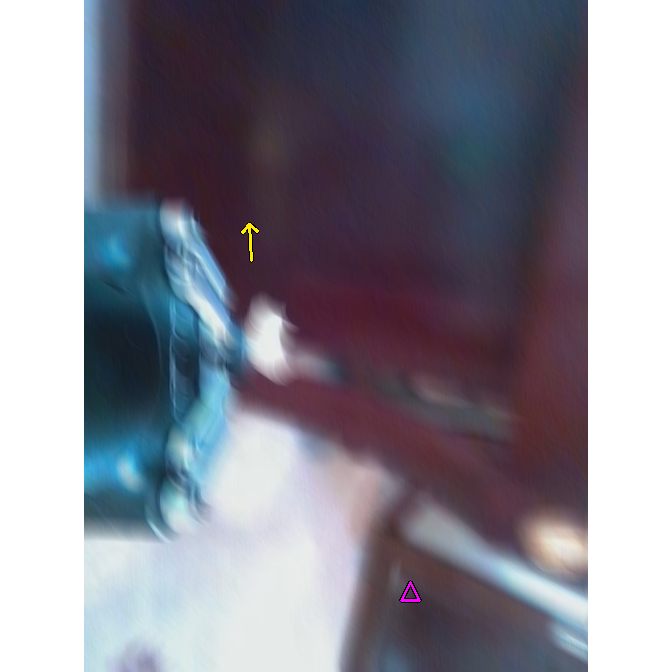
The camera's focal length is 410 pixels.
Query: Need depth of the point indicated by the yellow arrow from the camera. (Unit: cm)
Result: 71.5 cm
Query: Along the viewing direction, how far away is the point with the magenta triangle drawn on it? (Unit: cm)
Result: 171.0 cm
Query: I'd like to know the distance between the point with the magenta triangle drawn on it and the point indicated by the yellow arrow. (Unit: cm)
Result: 168.4 cm
